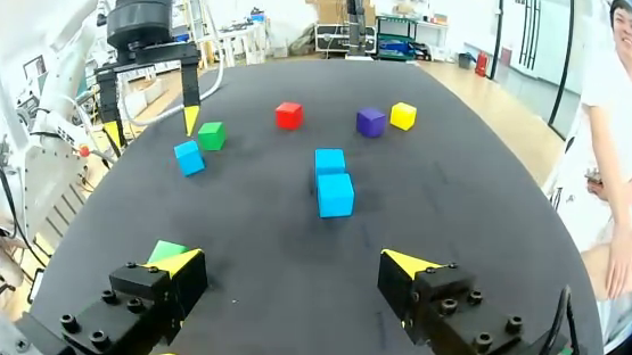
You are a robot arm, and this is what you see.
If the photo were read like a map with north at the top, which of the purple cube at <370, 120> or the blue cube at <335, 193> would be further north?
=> the purple cube
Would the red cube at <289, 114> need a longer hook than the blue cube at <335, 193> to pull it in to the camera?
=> yes
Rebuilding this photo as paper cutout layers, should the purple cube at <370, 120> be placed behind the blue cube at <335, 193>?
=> yes
